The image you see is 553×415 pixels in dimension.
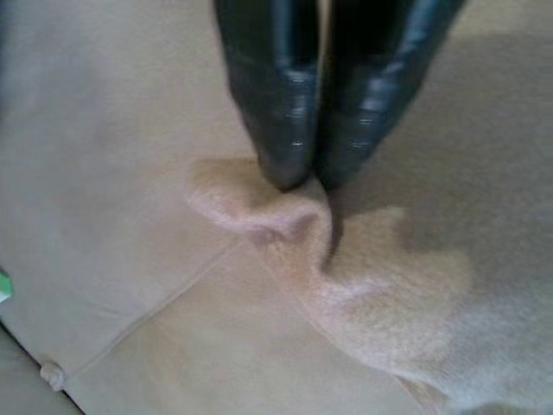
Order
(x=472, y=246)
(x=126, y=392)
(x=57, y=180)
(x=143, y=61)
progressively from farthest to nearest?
1. (x=126, y=392)
2. (x=57, y=180)
3. (x=143, y=61)
4. (x=472, y=246)

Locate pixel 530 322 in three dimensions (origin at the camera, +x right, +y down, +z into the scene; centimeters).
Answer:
(6.6, 2.9, 8.9)

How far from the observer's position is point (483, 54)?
89mm

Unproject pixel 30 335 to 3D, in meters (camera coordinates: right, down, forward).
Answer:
(-0.332, 0.169, 0.462)

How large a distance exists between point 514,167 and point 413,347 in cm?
5.5

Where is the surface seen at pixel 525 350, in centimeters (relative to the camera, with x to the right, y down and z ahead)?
(6.7, 3.8, 9.2)

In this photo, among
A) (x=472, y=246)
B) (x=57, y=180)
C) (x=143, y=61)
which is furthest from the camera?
(x=57, y=180)

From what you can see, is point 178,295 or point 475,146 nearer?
point 475,146

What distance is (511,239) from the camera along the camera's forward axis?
0.279 ft

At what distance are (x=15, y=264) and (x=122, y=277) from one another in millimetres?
178

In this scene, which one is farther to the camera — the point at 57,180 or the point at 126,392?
the point at 126,392

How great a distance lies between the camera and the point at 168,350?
13.32 inches

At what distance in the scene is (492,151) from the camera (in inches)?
3.43

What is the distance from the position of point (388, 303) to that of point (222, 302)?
0.666 ft

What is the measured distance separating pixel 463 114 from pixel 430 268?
0.041 m

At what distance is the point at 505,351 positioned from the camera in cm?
9.4

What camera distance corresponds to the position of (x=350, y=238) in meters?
0.094

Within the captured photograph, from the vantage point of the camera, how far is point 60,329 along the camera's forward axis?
418 mm

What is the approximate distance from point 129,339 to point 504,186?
1.234ft

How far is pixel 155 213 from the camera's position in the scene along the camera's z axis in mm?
262

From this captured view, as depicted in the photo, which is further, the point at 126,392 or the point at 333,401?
the point at 126,392

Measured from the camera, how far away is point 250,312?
0.867 feet

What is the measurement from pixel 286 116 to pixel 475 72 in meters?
0.060
